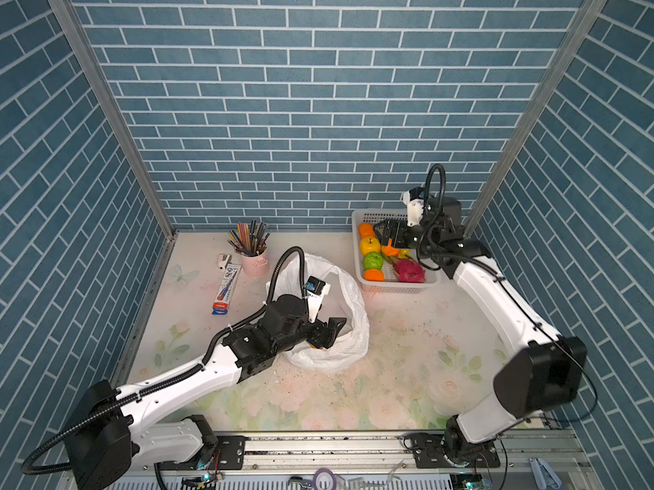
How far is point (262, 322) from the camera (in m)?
0.58
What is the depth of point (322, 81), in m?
0.84
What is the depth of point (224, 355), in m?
0.53
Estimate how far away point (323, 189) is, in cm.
112.4
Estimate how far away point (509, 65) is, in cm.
82.1
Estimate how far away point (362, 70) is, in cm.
82.0
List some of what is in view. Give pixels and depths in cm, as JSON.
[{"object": "green fruit", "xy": [373, 260], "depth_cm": 106.1}, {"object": "pink dragon fruit", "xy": [407, 270], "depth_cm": 102.2}, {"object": "coloured pencils bundle", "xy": [244, 237], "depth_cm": 103.0}]
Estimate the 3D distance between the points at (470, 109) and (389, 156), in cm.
25.7
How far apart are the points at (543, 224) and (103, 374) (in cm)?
130.1
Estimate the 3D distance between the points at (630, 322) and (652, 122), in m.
0.40
